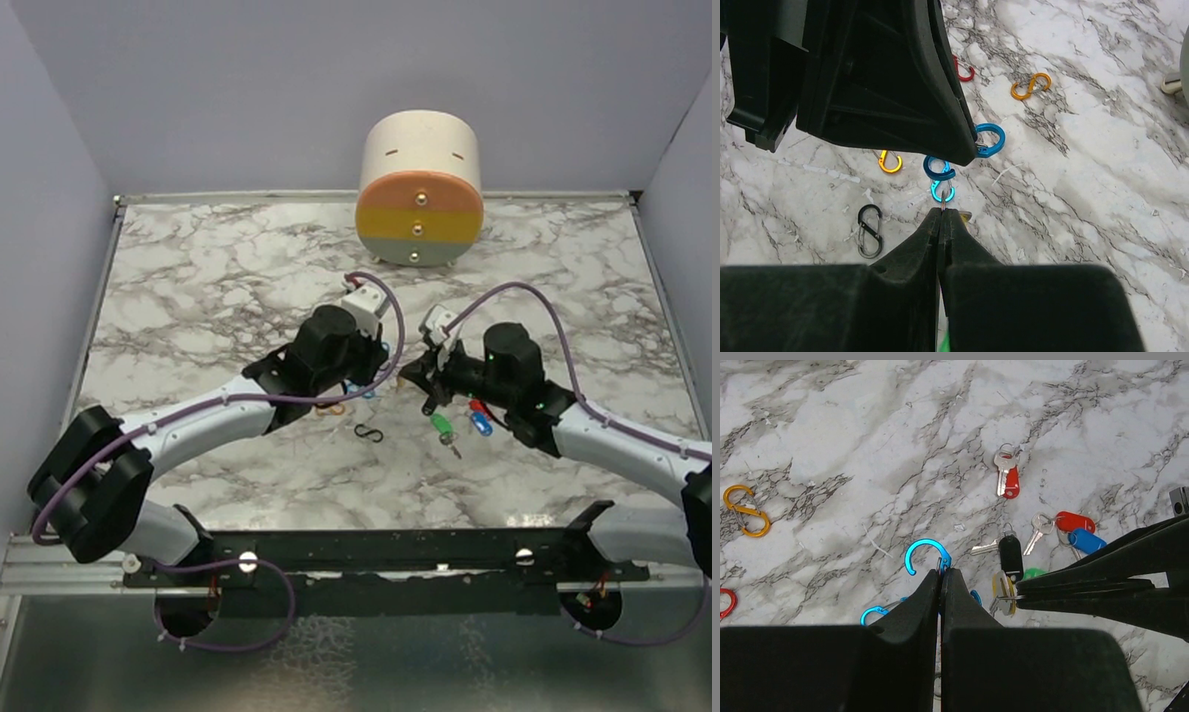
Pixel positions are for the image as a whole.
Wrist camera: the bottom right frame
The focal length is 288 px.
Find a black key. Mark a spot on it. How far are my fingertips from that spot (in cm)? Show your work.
Where the fingertips would meet: at (942, 575), depth ≈ 14.9 cm
Black key: at (1011, 555), depth ≈ 28.9 cm
Ahead = object depth - fingertip depth = 28.9 - 14.9 = 14.0 cm
Right of the fingertips ≈ 6.2 cm
Down from the fingertips ≈ -0.3 cm
Total distance = √(ahead² + right² + down²) = √(14.0² + 6.2² + (-0.3)²) = 15.3 cm
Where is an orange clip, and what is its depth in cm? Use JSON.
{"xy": [746, 510], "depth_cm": 24.8}
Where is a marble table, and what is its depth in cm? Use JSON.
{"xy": [867, 433], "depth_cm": 29.2}
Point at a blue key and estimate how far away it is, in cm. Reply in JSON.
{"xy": [1088, 540], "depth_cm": 30.9}
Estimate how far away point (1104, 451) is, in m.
0.346
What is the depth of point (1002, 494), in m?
0.305
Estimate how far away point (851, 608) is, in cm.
25.5
